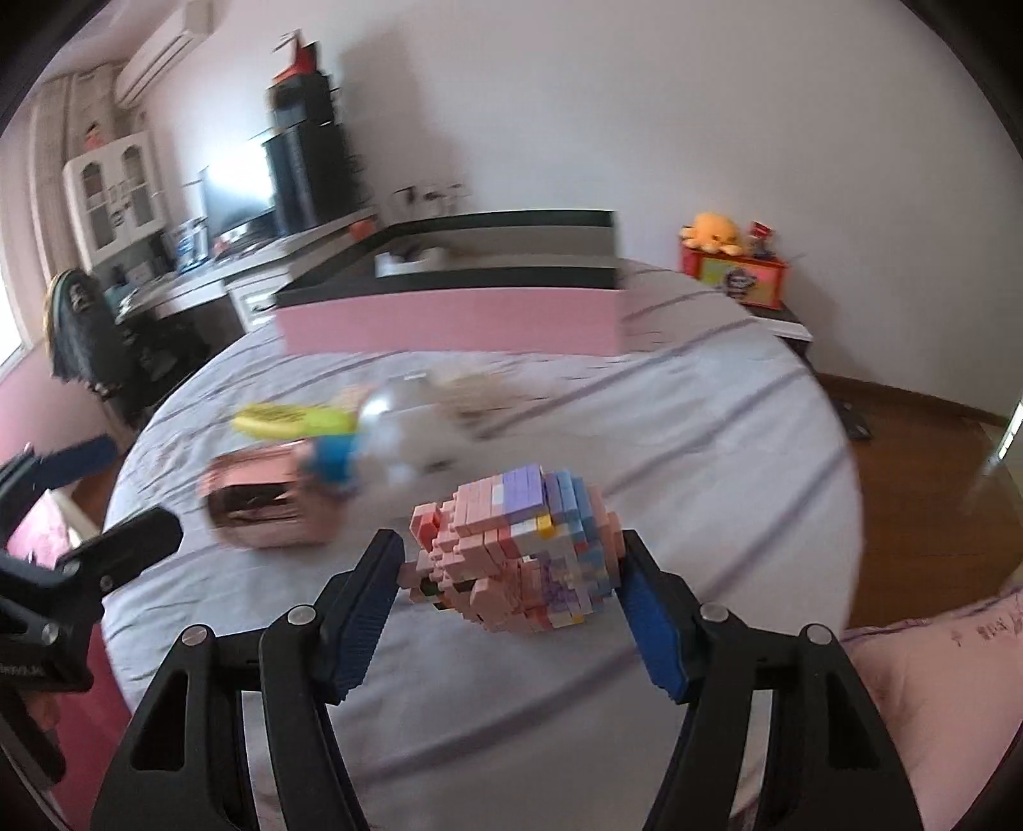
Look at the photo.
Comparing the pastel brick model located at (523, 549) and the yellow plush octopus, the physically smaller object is the pastel brick model.
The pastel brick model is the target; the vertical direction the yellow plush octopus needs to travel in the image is down.
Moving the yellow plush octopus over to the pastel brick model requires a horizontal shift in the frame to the left.
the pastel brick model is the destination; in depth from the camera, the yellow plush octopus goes closer
